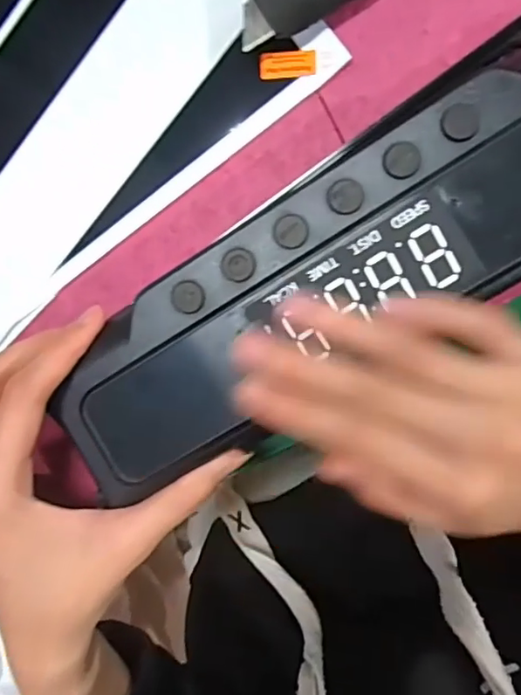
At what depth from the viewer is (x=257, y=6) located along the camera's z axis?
21.0 cm

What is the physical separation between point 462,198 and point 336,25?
0.312ft

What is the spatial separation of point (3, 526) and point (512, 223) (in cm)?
20.6

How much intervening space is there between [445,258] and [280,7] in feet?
0.375

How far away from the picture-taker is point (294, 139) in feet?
0.751

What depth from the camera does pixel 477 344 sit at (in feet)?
0.616

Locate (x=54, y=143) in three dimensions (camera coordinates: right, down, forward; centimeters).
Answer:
(-9.0, -8.9, 23.9)

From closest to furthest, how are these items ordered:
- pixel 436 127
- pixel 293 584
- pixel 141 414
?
pixel 436 127
pixel 141 414
pixel 293 584

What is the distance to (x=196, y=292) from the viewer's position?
20.5 cm

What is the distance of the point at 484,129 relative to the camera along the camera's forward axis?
186mm

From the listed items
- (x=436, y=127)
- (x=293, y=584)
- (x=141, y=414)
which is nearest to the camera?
(x=436, y=127)

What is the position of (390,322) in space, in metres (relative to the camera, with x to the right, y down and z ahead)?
(0.045, -0.009, 0.193)

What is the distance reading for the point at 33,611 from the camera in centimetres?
20.8

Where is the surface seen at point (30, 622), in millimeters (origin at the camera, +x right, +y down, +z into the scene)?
(-85, 102, 210)

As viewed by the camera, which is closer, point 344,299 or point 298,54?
point 344,299

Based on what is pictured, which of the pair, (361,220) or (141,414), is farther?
(141,414)

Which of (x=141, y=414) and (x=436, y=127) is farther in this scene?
(x=141, y=414)

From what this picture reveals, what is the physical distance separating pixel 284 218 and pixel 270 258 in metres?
0.015

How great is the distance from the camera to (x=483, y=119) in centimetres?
18.6

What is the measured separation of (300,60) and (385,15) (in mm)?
38

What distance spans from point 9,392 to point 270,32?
0.554 ft

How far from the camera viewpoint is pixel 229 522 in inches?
16.12

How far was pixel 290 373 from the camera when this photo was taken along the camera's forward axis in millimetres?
189
